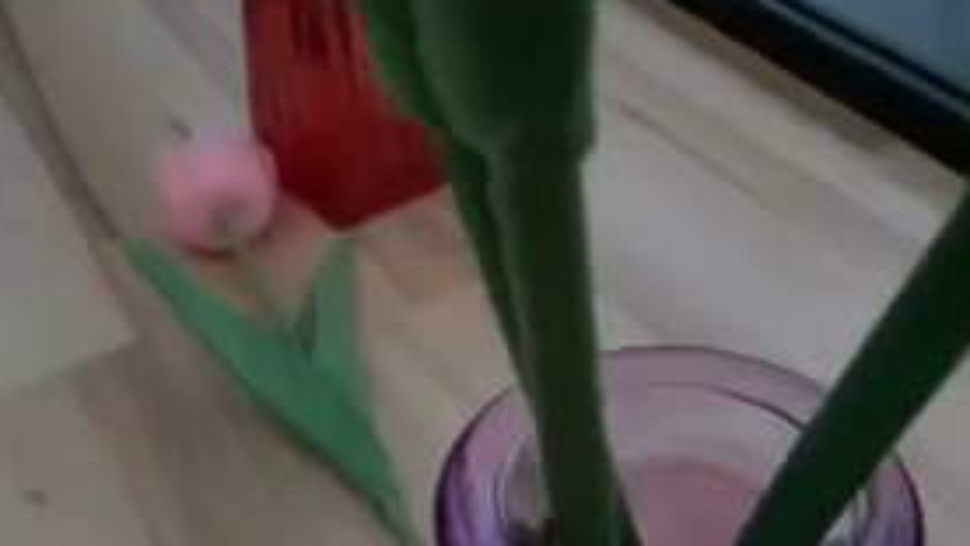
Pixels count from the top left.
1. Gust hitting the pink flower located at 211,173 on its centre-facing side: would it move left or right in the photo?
left
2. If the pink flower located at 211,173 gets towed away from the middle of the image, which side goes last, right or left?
right
